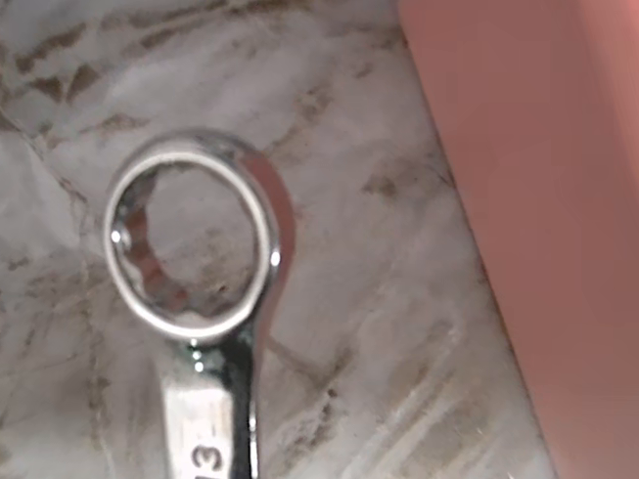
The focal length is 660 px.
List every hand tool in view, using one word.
Wrench
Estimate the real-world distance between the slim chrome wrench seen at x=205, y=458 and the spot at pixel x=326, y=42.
9.0 cm
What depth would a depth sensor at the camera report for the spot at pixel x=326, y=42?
14.2 cm
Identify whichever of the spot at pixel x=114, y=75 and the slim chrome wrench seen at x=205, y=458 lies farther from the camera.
The spot at pixel x=114, y=75
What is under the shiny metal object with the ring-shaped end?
A marble-patterned surface
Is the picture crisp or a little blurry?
A little blurry
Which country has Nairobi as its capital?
Nairobi is the capital of Kenya.
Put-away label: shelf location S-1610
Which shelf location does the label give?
The label gives shelf location S-1610.
